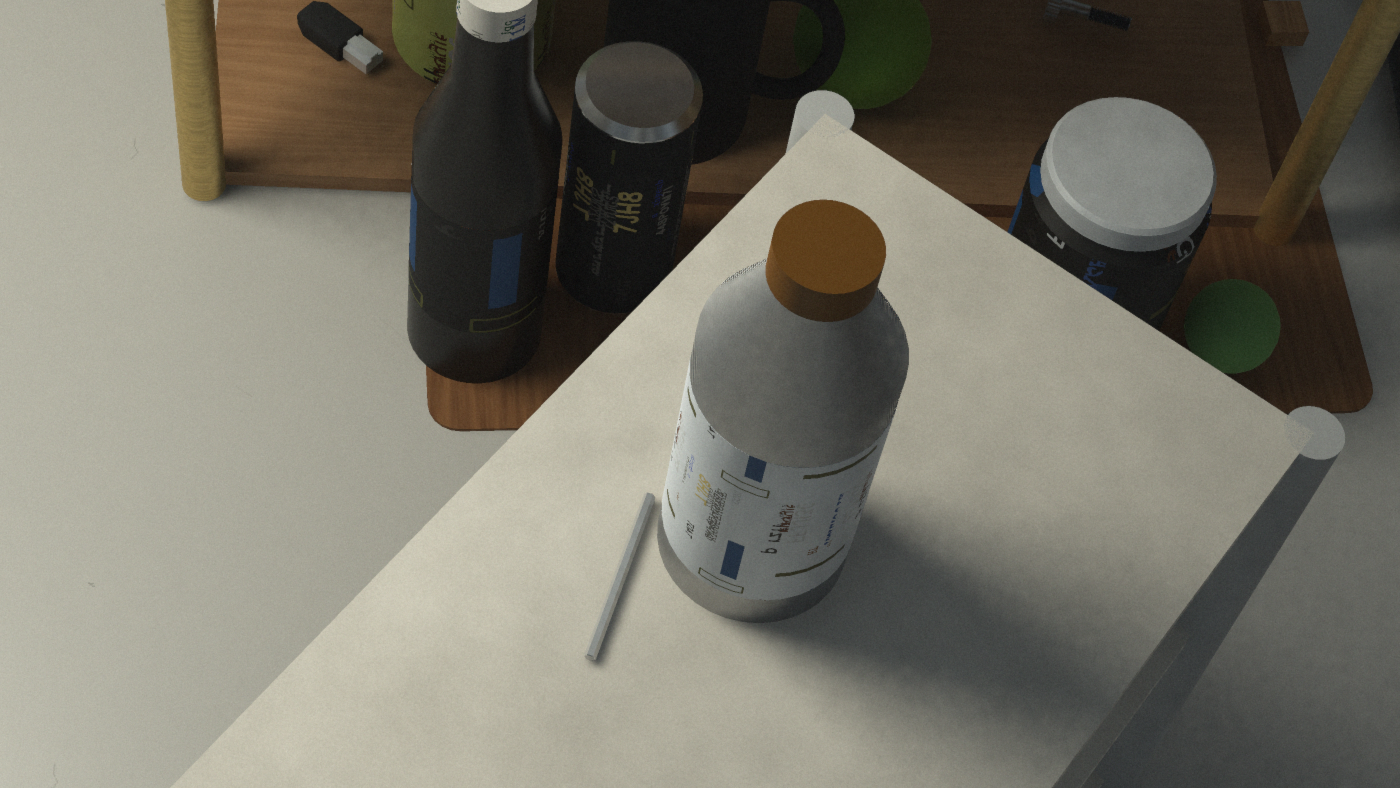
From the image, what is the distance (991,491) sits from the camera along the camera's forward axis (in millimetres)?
821

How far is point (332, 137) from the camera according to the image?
1190mm

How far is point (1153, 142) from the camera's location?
108.1cm

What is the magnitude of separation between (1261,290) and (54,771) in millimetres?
563

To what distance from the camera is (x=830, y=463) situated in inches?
27.95

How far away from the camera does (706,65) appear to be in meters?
1.143

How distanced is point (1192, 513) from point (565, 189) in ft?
1.261

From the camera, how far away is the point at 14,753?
3.363 feet

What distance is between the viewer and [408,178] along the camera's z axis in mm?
1182

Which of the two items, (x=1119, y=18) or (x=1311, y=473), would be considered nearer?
(x=1311, y=473)

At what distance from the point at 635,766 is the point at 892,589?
0.101 metres

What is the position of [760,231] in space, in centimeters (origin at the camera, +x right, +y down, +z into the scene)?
(2.0, -5.4, 86.6)

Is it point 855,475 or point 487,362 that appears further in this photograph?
point 487,362

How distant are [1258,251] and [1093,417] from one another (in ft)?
1.367

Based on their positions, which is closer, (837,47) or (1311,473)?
(1311,473)

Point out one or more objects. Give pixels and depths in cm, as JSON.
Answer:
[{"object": "bottle", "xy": [783, 419], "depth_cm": 69.3}, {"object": "ball", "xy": [1232, 325], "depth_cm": 115.4}]

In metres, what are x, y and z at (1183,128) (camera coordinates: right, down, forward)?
(0.203, -0.111, 1.087)

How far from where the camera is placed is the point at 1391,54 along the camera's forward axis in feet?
4.220
